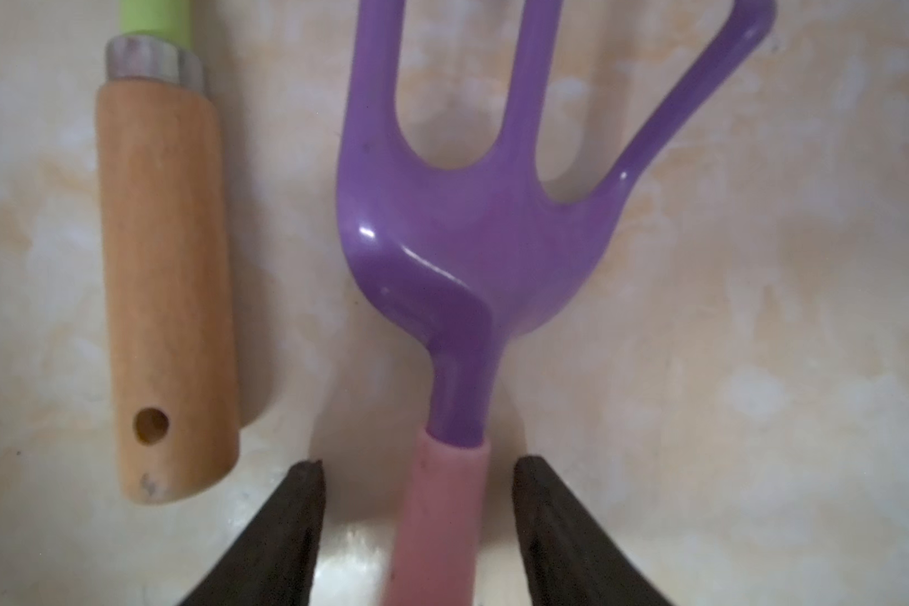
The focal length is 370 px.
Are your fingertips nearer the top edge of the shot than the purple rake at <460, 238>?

No.

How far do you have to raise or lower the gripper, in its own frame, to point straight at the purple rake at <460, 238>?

Go 6.1 centimeters up.

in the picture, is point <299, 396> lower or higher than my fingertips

Point <299, 396> is higher in the picture.

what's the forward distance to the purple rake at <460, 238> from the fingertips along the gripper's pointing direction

Still 0.6 centimeters.

